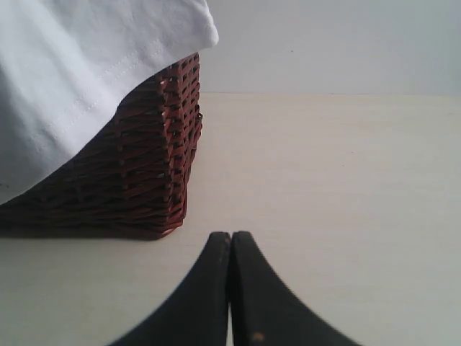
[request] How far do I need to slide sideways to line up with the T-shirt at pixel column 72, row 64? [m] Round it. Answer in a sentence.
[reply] To line the gripper up with the T-shirt at pixel column 72, row 64, it needs to move 0.08 m to the left.
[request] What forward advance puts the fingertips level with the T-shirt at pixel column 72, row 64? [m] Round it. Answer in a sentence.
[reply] In the gripper's forward direction, the gap from the tips to the T-shirt at pixel column 72, row 64 measures 0.10 m.
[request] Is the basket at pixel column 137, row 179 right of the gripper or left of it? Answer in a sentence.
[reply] Relative to the end effector, the basket at pixel column 137, row 179 falls on the left.
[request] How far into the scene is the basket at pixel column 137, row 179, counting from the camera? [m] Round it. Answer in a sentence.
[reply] The picture puts the basket at pixel column 137, row 179 at a depth of 0.32 m.
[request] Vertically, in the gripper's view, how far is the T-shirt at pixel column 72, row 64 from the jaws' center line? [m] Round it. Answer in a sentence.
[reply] Measured in the wrist cam image, the T-shirt at pixel column 72, row 64's vertical distance from the end effector's aim line is 0.05 m up.
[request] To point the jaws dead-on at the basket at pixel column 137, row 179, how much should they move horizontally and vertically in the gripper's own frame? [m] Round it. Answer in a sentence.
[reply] To center the basket at pixel column 137, row 179 on the tool axis, the gripper moves 0.08 m to the left and 0.06 m down.
